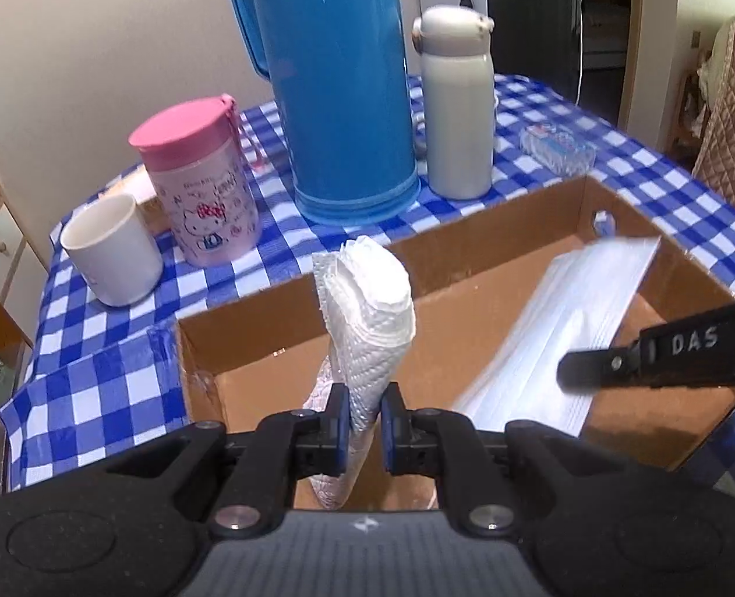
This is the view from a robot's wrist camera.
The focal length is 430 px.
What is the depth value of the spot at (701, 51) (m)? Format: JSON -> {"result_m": 1.315}
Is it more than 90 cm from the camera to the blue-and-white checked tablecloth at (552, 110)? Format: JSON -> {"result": false}
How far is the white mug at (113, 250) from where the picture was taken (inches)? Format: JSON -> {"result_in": 12.7}
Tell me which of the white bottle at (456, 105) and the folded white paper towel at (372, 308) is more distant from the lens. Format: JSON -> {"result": "white bottle"}
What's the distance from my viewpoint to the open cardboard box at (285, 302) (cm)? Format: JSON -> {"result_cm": 27.8}
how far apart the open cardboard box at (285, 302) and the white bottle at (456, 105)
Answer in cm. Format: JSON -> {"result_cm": 22.9}
